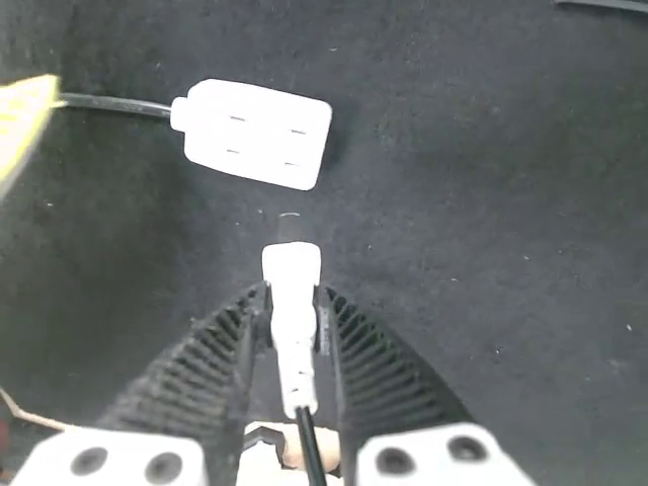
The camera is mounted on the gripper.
How far away does the spot at pixel (392, 119) sit from the point where this was shot?
Roughly 0.172 meters.

Who is nearer to the camera, the spot at pixel (305, 168) or the spot at pixel (161, 383)?
The spot at pixel (161, 383) is the nearer one.

For this image, determine the depth of the spot at pixel (186, 171).
The camera is 0.184 meters from the spot at pixel (186, 171).

Depth estimate for the spot at pixel (255, 422), please.
The spot at pixel (255, 422) sits about 0.240 meters away.

Tell me how far into the scene the spot at pixel (565, 90) sits, measured from the camera.
Estimated at 0.165 meters.

